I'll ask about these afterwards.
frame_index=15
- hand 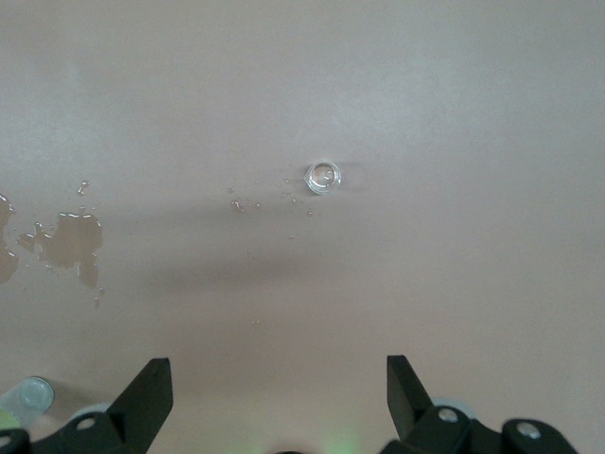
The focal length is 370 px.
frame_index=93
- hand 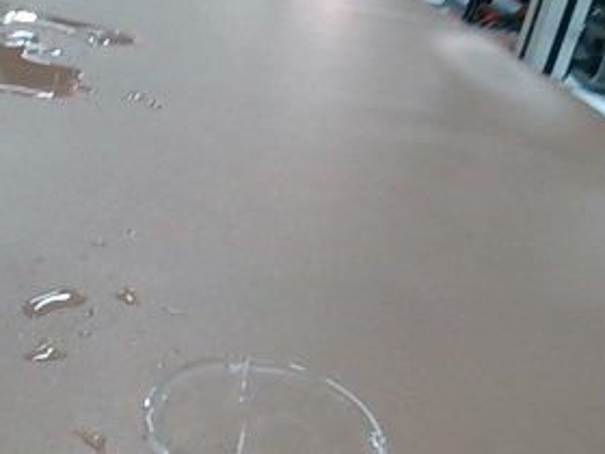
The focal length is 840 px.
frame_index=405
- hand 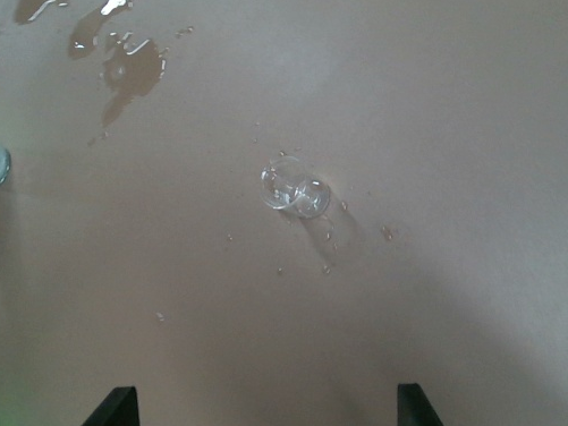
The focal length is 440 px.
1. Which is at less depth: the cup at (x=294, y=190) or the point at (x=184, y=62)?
cup at (x=294, y=190)
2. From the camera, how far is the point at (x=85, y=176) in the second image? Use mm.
419
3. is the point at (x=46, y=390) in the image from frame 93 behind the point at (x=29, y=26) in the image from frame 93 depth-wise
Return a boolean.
false
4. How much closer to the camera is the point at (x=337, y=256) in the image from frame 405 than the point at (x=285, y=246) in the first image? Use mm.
200
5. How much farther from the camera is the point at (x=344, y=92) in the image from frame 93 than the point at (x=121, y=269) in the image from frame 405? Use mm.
96
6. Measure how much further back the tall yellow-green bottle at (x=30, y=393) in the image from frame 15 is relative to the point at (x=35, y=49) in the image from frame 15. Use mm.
102
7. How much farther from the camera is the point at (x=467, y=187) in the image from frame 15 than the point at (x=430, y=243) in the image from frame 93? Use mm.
172
